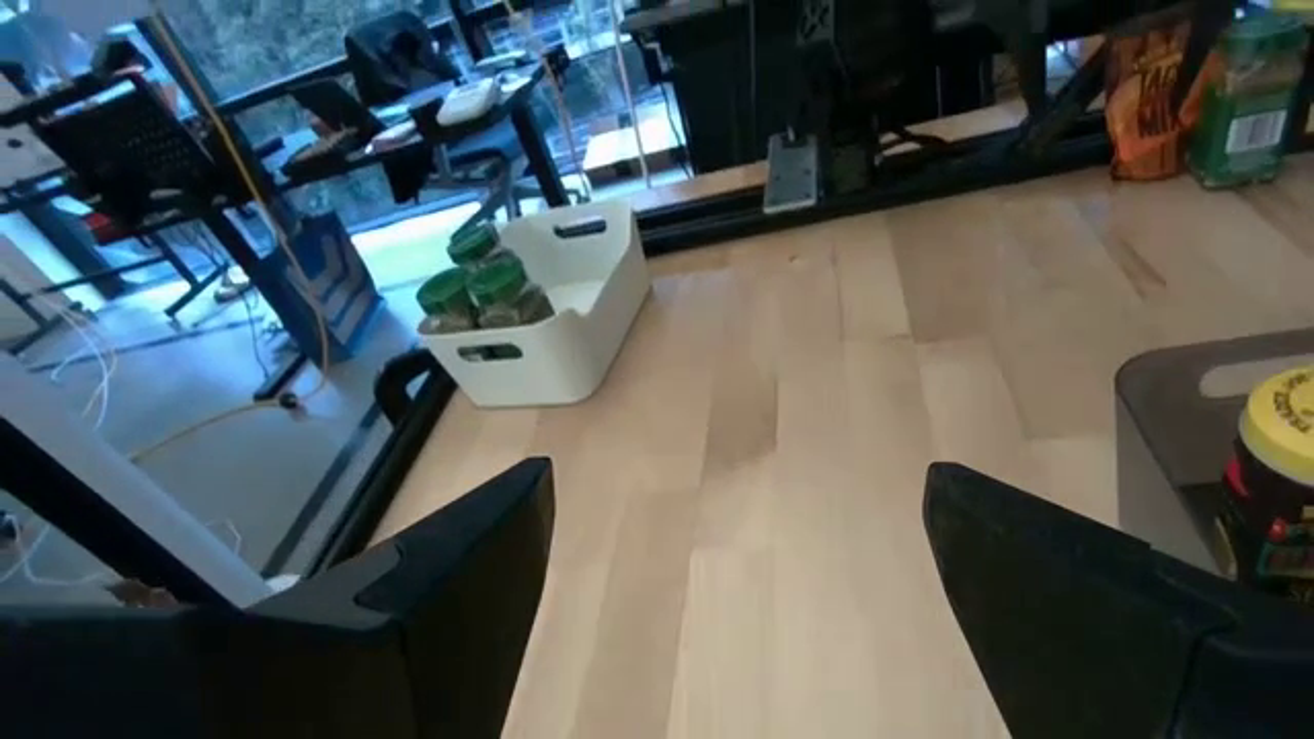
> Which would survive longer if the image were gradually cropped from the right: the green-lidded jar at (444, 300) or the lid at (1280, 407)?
the green-lidded jar
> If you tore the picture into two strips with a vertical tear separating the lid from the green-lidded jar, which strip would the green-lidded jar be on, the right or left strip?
left
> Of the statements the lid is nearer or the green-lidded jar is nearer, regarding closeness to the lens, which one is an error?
the green-lidded jar is nearer
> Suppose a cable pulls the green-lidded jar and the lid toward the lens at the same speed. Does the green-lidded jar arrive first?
no
